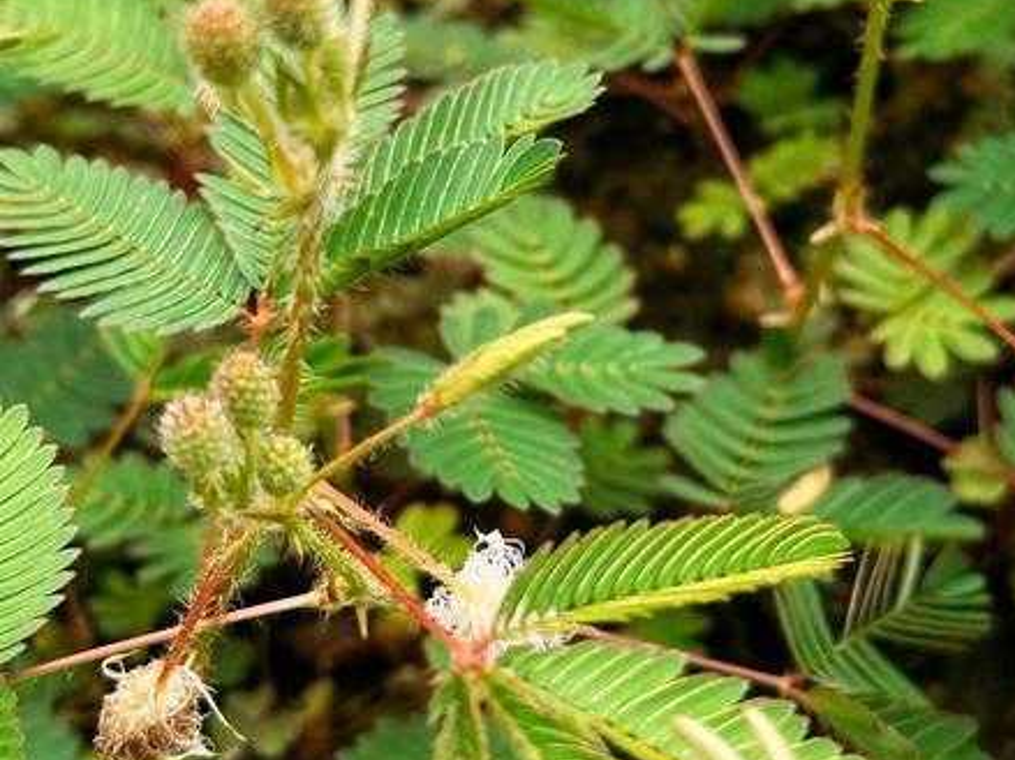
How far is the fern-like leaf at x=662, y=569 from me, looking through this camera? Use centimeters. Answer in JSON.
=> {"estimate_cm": 25.2}
